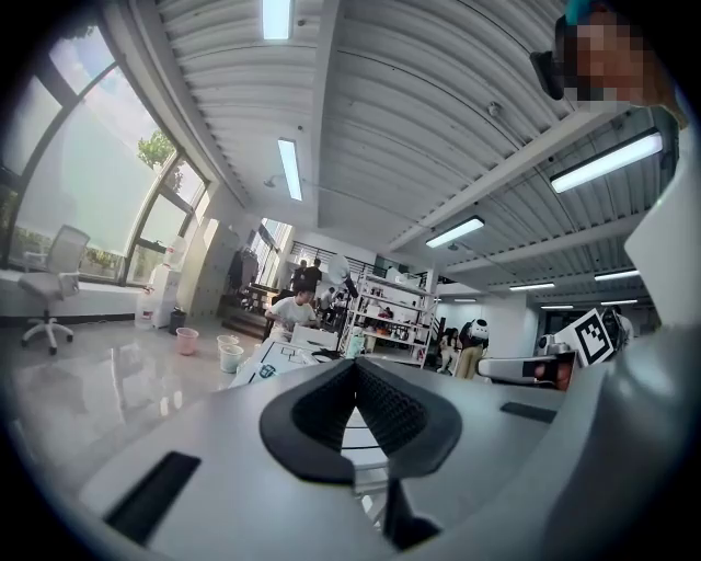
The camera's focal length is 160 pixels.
From the camera's point of view, which is nearer: the desk located at column 278, row 358 or the ribbed metal ceiling located at column 416, row 132?
The desk is nearer.
the depth at point column 436, row 217 in metres?
That's 2.35 m.
Need the closer of point column 496, row 248 and point column 232, row 220 to the camera.
Point column 496, row 248 is the nearer one.
From the camera, how far is point column 426, row 327 in metres?
Roughly 3.65 m.
Is it point column 415, row 187 or point column 364, row 205 that's closer to the camera?
The closer one is point column 415, row 187.
